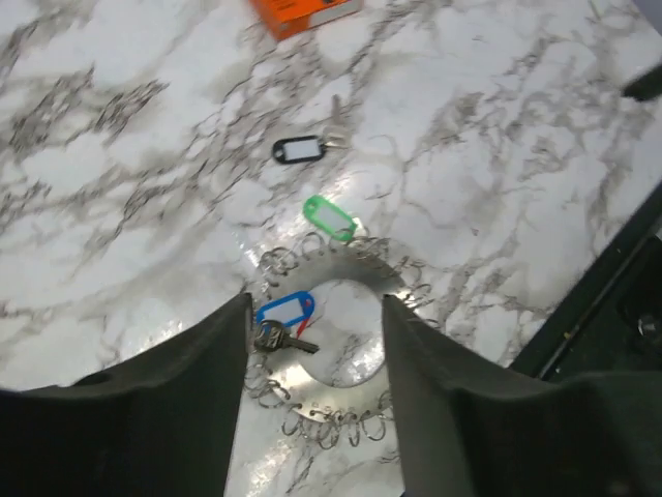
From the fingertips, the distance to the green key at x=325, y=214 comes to 201 mm.
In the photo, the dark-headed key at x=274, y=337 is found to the left of the gripper.
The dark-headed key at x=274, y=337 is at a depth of 302 mm.
